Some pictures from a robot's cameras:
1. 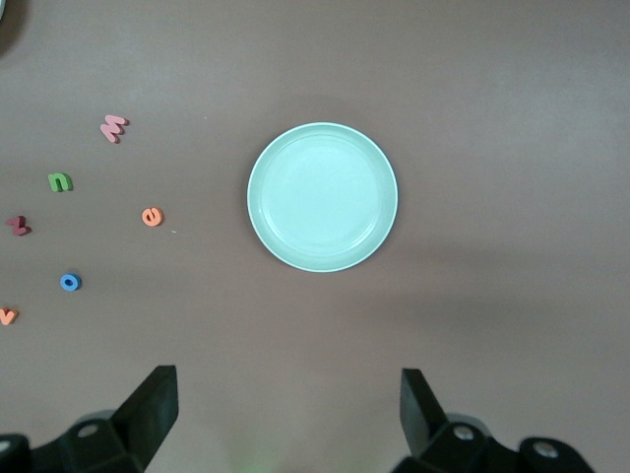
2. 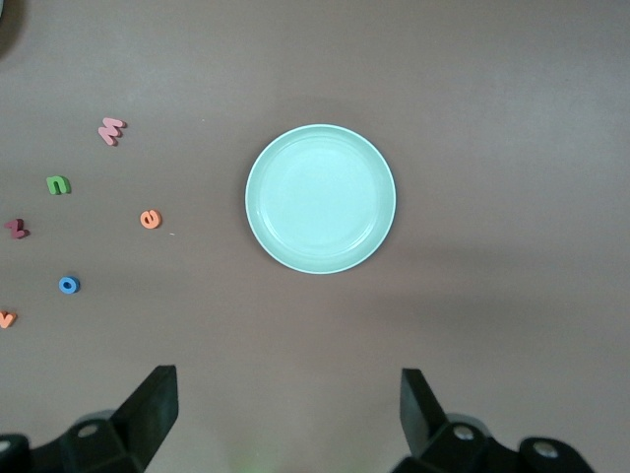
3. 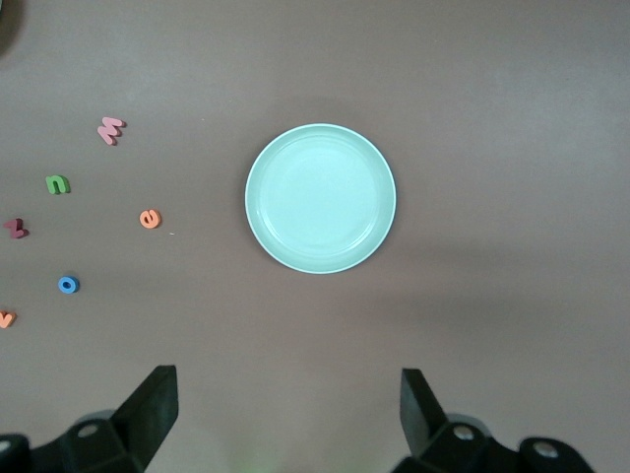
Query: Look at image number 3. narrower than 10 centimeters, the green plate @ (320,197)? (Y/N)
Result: N.
